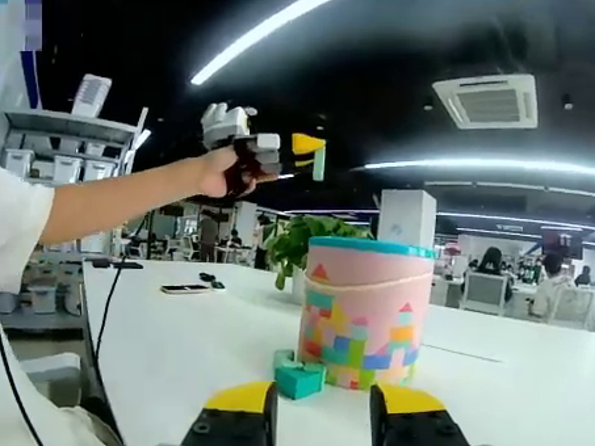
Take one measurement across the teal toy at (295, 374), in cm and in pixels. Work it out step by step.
True size ~ 6.6 cm
Edge pixels: (273, 374), (325, 374)
Size in the image = 325 - 273 = 52 px
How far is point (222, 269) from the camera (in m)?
1.627
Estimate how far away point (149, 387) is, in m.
0.266
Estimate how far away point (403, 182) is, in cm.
518.4
